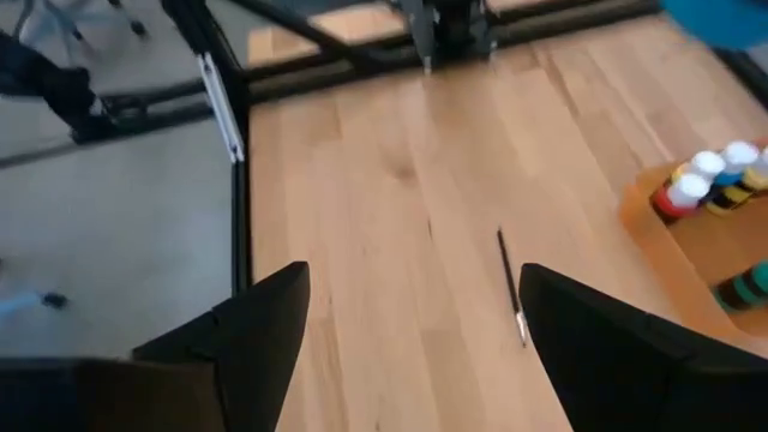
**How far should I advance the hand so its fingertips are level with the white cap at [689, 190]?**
26.4 centimeters

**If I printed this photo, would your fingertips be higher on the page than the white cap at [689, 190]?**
no

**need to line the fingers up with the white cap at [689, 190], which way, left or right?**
right

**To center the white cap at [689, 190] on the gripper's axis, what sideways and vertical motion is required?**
right by 28.7 centimeters and down by 5.4 centimeters

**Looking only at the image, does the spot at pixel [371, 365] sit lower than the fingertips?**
yes

